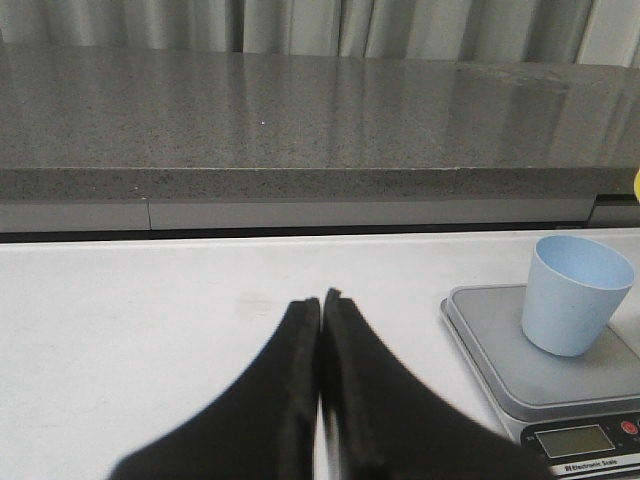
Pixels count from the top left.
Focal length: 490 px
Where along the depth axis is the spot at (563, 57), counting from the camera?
1.206 meters
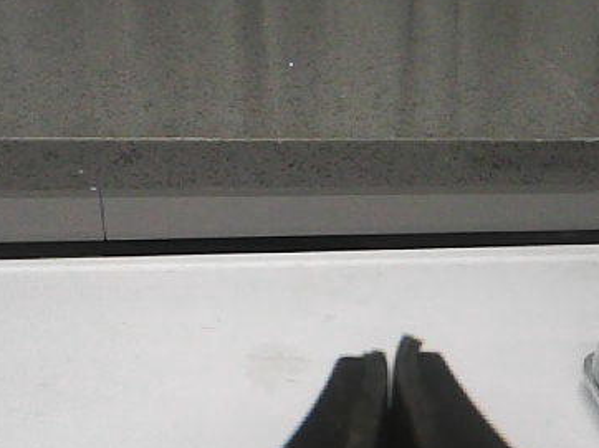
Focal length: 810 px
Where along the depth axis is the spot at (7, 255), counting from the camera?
0.620 meters
